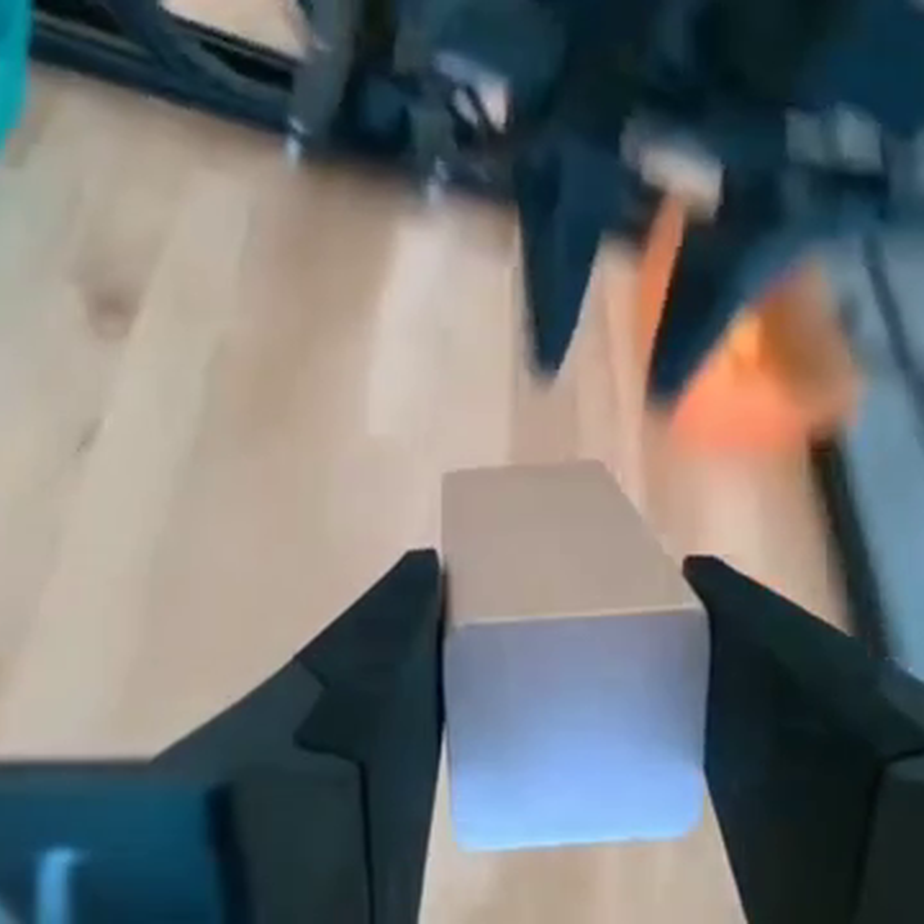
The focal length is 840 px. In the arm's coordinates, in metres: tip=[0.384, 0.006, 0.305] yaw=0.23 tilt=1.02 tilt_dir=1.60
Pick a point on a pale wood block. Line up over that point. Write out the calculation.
Pale wood block: pixel (560, 642)
Going straight down, the gripper lands at: (553, 604)
Gap right in the image ≈ -0.005 m
Gap up in the image ≈ -0.012 m
Image right, in the arm's axes = (cos(yaw), sin(yaw)) = (cos(0.23), sin(0.23)) = (0.974, 0.228)
Image up, in the arm's axes = (-sin(yaw), cos(yaw)) = (-0.228, 0.974)
Move = gap right × image right + gap up × image up = -0.005 × (0.974, 0.228) + (-0.012) × (-0.228, 0.974) = (-0.002, -0.013) m
New position = tip + move = (0.384, 0.006) + (-0.002, -0.013) = (0.382, -0.007) m
Length of the move = √((-0.002)² + (-0.013)²) = 0.013 m
Lined up before the move (within 0.02 m)? 0.013 < 0.02, so yes
